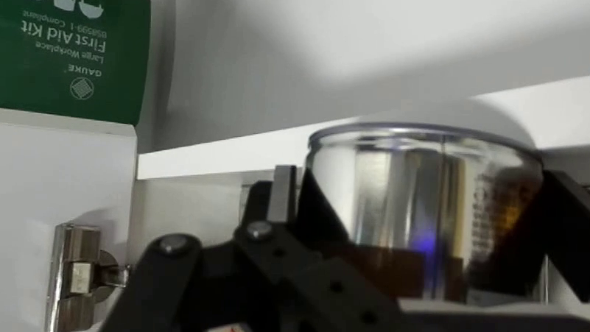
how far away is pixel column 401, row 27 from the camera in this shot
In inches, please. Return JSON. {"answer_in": 20.9}
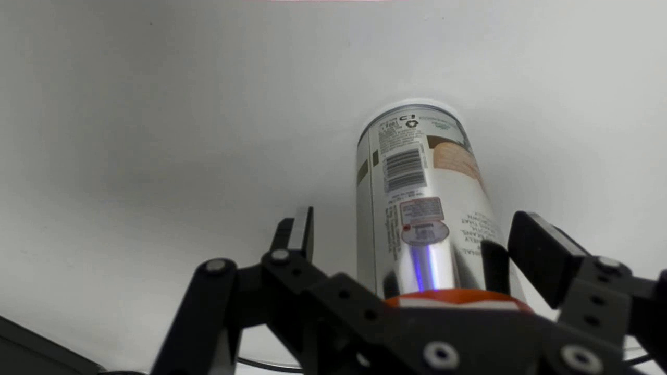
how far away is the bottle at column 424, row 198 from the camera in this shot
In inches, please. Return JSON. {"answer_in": 6.3}
